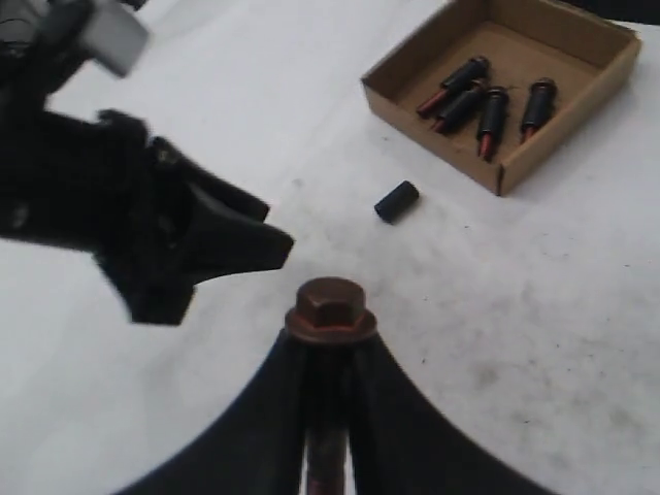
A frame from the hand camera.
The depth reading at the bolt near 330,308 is 110 mm.
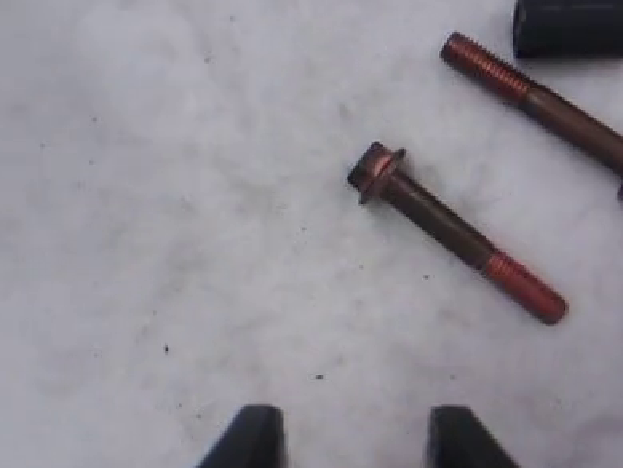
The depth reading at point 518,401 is 219 mm.
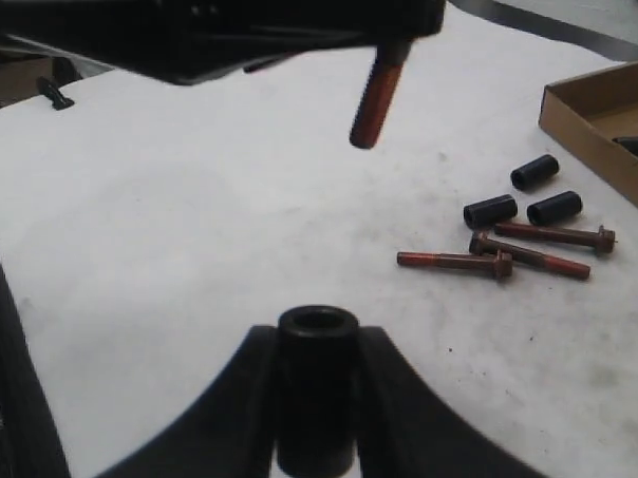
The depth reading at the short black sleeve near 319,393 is 107 mm.
